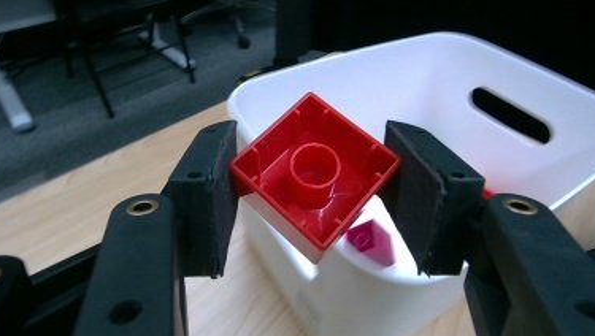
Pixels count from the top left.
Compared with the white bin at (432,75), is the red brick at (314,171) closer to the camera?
Yes

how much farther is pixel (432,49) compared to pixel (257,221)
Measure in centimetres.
7.7

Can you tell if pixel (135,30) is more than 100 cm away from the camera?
Yes

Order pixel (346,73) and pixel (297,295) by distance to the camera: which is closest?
pixel (297,295)

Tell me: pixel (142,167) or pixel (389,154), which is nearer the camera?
pixel (389,154)

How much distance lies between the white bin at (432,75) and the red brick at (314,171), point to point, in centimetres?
30.3

